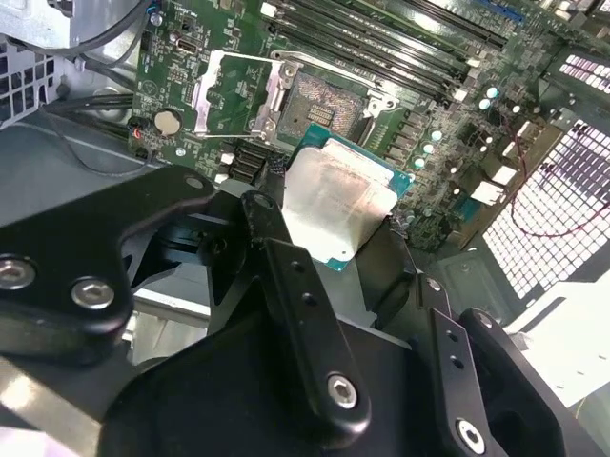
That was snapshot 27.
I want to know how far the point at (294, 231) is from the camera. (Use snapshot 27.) 15.1 centimeters, roughly.
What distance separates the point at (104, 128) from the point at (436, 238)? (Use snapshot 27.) Roughly 32.1 centimeters.
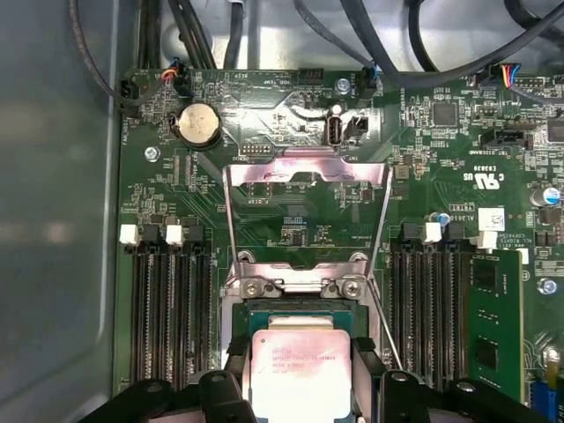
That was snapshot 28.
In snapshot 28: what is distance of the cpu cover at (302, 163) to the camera 12.4 centimeters.
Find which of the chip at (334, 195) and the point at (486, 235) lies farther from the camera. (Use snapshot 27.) Looks like the point at (486, 235).
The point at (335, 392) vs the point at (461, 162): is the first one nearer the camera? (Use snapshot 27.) yes
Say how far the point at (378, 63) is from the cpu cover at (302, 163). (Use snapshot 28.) Best guess: 6.4 centimeters.
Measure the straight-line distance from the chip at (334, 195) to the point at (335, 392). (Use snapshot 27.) Straight line: 9.0 centimeters.
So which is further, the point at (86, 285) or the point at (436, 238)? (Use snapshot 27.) Looks like the point at (436, 238).
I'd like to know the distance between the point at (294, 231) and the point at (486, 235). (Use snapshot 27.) About 22.9 centimeters, straight-line.
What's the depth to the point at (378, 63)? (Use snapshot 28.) I'd say 15.0 centimeters.
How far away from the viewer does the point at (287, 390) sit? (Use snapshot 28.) About 14.9 centimeters.
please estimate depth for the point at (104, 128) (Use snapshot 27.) Approximately 32.7 centimeters.
